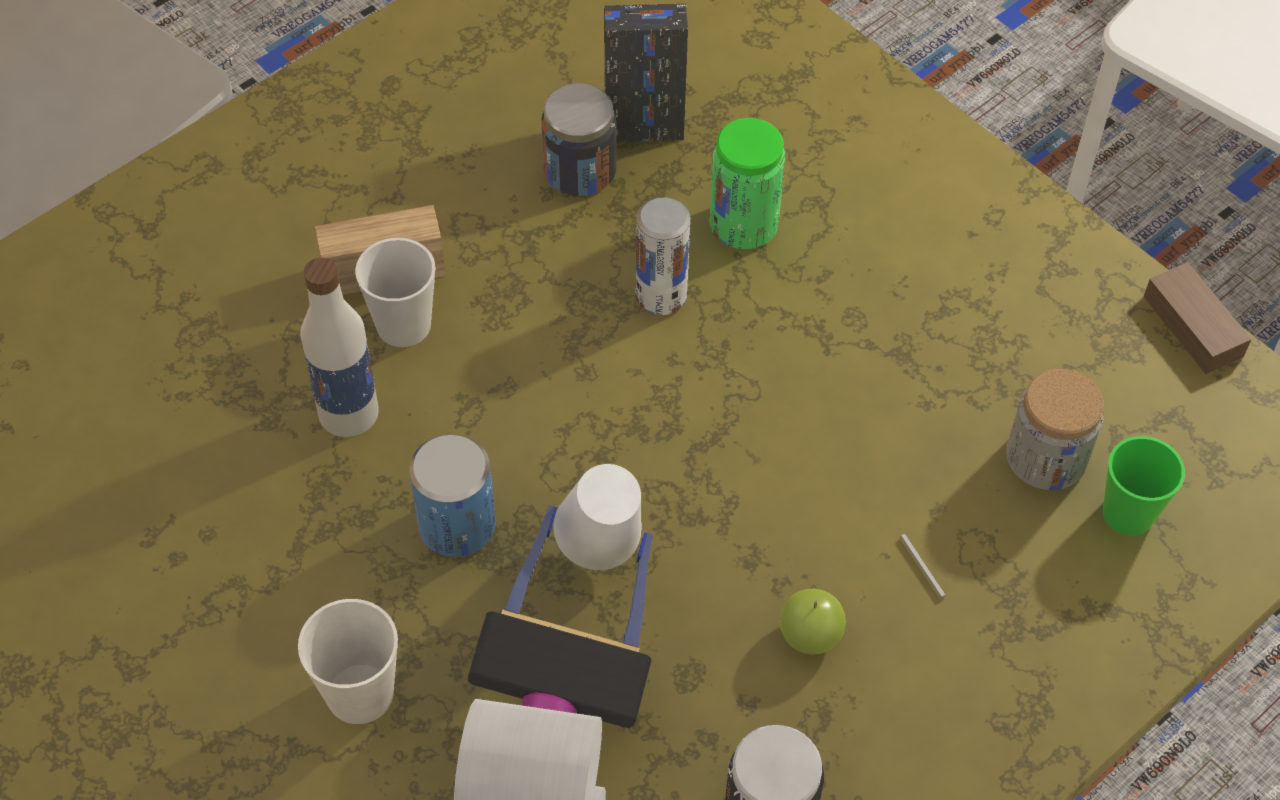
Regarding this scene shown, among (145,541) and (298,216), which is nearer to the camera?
(145,541)

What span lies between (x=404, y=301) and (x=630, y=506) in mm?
338

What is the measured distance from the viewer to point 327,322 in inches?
74.96

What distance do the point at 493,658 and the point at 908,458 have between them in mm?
482

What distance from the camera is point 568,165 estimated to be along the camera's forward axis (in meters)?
2.168

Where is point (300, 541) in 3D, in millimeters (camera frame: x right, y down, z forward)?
(-325, 135, 1976)

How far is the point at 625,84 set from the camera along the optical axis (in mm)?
2180

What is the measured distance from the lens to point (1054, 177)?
3.309 metres

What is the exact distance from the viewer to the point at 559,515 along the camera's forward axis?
1.913 meters

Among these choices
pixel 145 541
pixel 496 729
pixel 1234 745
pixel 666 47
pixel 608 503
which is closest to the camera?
pixel 496 729

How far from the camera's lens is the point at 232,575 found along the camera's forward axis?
1955 millimetres

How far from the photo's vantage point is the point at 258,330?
6.932 ft

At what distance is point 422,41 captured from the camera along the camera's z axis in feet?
7.669

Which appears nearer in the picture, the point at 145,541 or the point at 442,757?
the point at 442,757

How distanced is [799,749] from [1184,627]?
0.427 m

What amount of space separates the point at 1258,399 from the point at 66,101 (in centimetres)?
160.6

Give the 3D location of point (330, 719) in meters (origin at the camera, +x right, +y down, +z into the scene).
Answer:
(-0.281, 0.290, 1.873)

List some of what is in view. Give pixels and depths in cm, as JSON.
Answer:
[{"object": "block", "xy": [1197, 318], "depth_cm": 209.2}]
